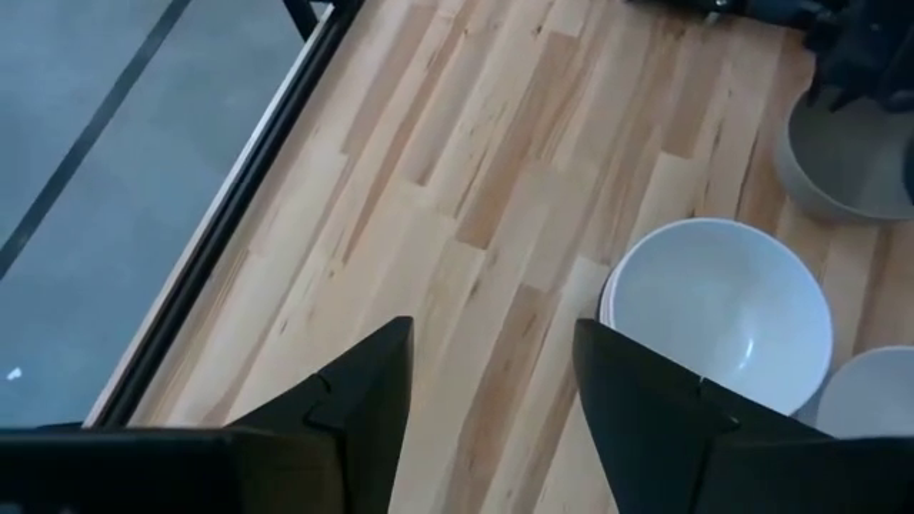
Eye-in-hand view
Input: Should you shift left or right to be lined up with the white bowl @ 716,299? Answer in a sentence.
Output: Aligning the TCP with the white bowl @ 716,299 requires a shift to the right.
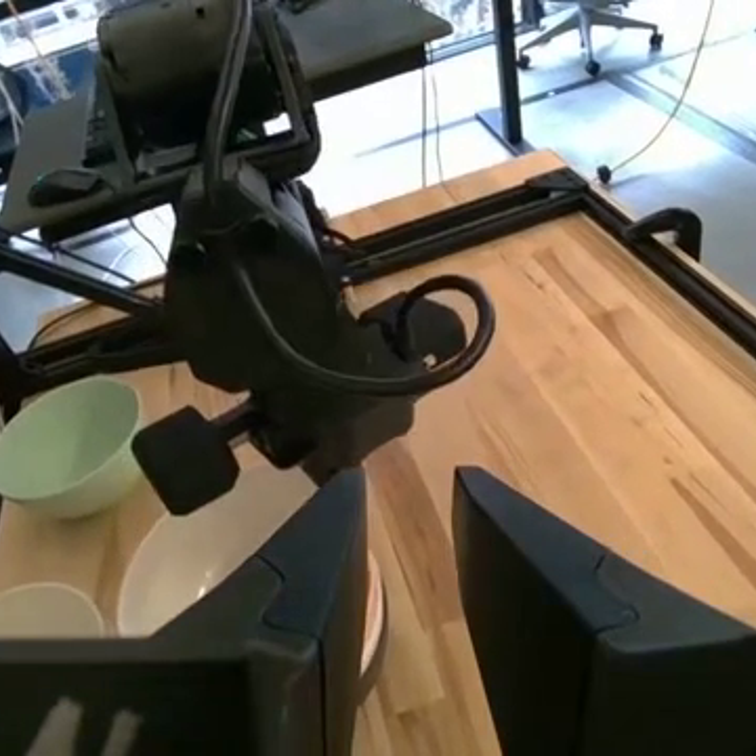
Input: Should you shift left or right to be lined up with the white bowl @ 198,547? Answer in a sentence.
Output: Aligning the TCP with the white bowl @ 198,547 requires a shift to the left.
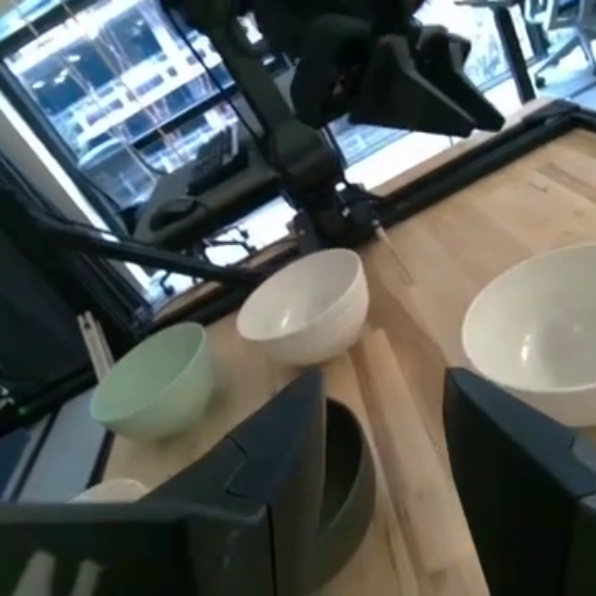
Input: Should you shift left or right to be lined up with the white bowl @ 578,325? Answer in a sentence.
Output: Aligning the TCP with the white bowl @ 578,325 requires a shift to the right.
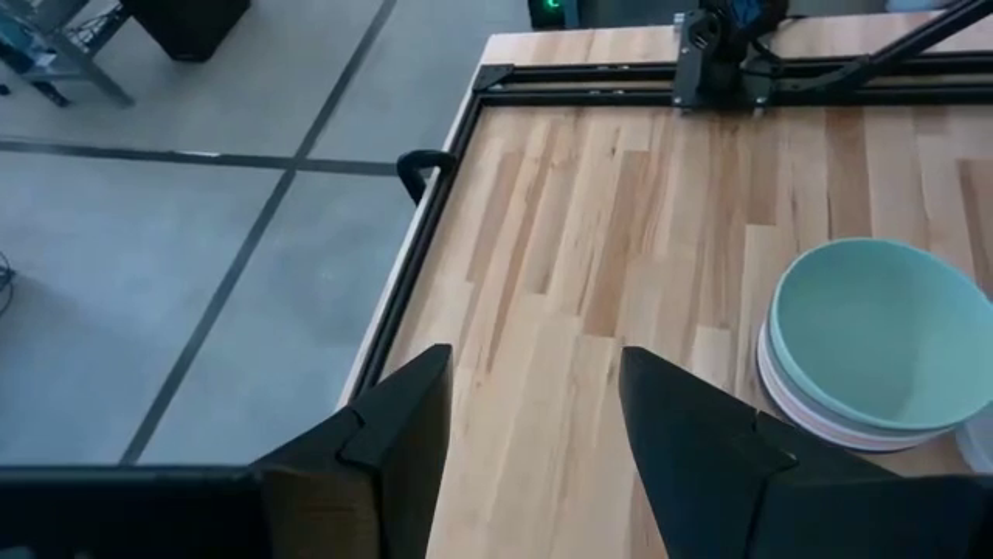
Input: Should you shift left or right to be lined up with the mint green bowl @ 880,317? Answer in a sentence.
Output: Aligning the TCP with the mint green bowl @ 880,317 requires a shift to the right.
